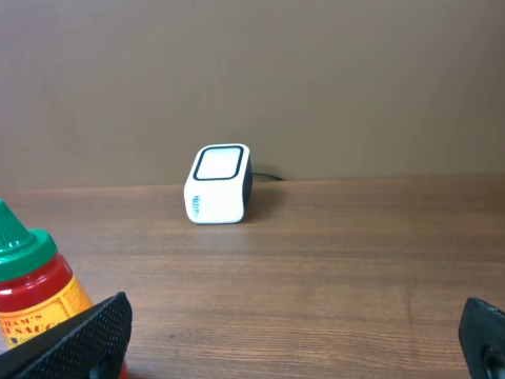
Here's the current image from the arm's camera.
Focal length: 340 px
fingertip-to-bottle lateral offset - Left 157mm
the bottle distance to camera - 203mm
